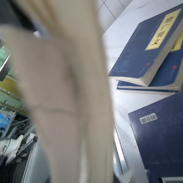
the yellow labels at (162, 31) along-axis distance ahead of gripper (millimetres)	199
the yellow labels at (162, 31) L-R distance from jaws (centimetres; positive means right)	18
